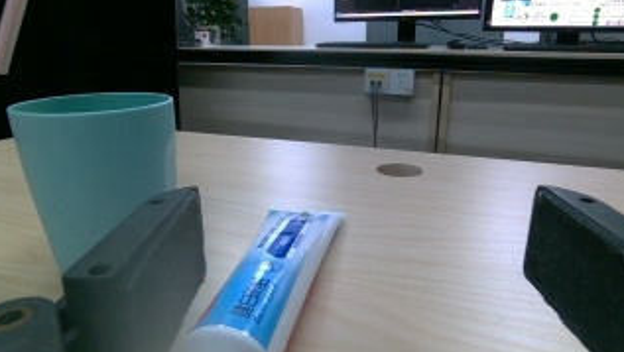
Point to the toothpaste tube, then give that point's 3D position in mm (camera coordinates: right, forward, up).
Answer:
[256, 301], at (-22, 172, -51)

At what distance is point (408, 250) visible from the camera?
0.936 ft

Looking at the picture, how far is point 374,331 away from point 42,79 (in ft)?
4.139

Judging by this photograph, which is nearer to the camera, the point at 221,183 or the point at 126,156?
the point at 126,156

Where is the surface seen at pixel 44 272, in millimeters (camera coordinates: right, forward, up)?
(-163, 265, -59)

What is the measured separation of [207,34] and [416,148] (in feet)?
3.781

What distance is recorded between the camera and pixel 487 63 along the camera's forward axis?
1.073 meters

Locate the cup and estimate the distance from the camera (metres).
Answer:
(95, 168), 0.224 metres

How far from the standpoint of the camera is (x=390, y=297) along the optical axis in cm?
23.3

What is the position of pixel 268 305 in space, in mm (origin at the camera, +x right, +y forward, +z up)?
(-17, 174, -53)

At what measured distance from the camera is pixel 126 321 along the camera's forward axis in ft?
0.219

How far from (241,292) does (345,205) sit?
194 mm

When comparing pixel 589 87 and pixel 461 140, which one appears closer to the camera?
pixel 589 87

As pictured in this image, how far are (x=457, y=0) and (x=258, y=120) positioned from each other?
895 mm

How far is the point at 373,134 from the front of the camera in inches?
60.18

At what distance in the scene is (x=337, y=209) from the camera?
0.354 meters

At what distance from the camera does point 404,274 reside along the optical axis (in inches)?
10.08

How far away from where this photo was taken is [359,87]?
149.2 centimetres

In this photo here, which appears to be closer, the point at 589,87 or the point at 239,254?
the point at 239,254
